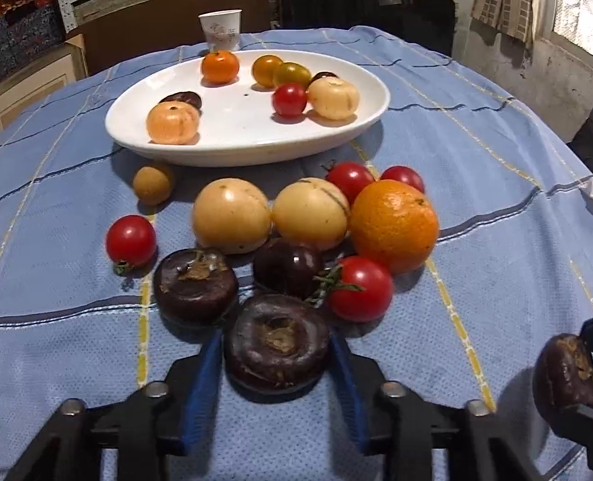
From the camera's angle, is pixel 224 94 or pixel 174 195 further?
pixel 224 94

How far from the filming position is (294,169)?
202 mm

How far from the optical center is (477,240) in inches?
6.54

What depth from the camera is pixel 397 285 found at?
14.5 cm

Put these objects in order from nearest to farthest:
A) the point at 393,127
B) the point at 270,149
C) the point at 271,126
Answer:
the point at 270,149 < the point at 271,126 < the point at 393,127

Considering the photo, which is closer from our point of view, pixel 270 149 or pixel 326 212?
pixel 326 212

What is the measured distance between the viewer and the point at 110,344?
11.7 cm

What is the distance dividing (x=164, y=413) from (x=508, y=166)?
317 mm

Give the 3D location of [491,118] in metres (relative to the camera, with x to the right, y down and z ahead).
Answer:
(0.255, -0.162, 0.296)

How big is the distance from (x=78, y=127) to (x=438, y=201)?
1.313ft

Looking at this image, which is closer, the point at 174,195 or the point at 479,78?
the point at 174,195

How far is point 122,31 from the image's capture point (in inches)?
32.96

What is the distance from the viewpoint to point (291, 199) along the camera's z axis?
14.3 centimetres

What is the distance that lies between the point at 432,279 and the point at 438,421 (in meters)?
0.094

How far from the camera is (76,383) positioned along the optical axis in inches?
3.97

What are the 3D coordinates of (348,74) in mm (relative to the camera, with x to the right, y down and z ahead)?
(59, -179, 278)

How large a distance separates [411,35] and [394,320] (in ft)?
5.278

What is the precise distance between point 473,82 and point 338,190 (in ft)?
1.421

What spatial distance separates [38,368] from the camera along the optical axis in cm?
10.1

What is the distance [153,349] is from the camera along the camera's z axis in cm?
11.8

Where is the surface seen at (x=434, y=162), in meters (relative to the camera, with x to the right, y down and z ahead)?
(0.115, -0.066, 0.219)

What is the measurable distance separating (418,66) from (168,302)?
1.677 feet

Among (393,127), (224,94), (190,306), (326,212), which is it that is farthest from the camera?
(224,94)
